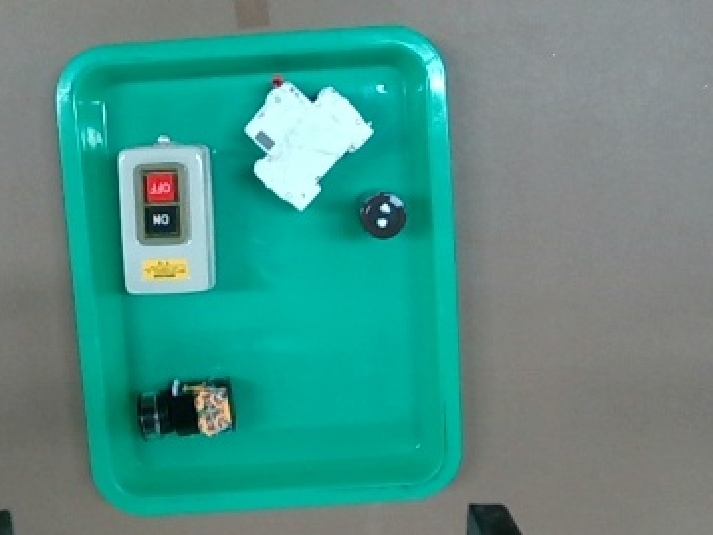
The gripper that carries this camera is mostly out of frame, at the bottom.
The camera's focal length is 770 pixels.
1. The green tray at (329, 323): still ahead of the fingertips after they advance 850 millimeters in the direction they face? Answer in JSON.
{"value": false}
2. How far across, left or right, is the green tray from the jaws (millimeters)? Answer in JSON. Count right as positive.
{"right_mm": 36}
